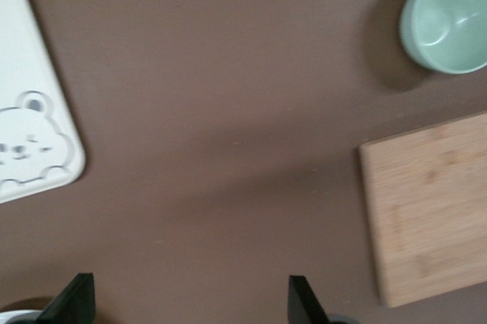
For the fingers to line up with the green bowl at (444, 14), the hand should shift 28.1 centimetres to the right.
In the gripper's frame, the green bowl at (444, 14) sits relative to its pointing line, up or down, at 20.7 centimetres up.
